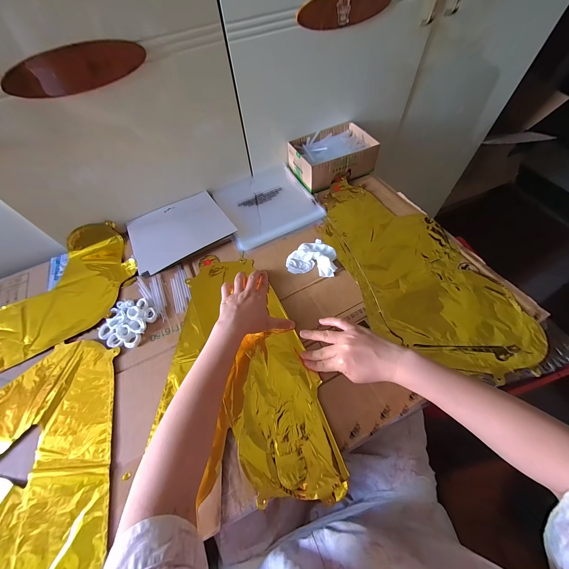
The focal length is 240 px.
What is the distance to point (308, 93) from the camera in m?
0.612

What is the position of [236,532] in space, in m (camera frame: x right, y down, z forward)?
(-0.077, 0.397, 0.389)

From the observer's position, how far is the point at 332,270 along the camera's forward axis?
463mm

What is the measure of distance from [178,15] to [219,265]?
1145mm

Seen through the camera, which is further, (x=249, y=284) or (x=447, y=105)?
(x=447, y=105)

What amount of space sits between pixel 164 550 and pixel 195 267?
1.310ft

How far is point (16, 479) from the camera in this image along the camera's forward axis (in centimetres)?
32.6

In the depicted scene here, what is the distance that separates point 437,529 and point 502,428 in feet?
0.921

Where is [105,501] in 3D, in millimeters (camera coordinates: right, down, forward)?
(-231, 280, 314)

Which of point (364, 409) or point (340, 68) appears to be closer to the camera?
point (364, 409)

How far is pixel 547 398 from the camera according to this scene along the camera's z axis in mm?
1474

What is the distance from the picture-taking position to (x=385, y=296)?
435 millimetres

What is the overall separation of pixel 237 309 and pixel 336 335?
157 millimetres

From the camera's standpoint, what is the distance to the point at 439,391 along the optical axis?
301 mm

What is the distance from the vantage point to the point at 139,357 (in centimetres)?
40.8

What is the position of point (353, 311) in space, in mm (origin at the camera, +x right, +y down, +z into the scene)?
(124, 47, 432)

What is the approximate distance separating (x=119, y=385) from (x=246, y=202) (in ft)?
1.458

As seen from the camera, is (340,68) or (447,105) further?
(447,105)

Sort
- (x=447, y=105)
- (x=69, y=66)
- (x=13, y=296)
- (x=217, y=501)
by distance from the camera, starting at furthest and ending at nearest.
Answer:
(x=447, y=105) > (x=13, y=296) > (x=69, y=66) > (x=217, y=501)

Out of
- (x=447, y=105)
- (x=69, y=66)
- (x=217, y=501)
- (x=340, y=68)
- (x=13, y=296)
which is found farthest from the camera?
(x=447, y=105)

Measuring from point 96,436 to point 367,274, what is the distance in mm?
504

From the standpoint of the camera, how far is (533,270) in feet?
5.026

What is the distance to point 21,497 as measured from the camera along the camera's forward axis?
31.6 cm
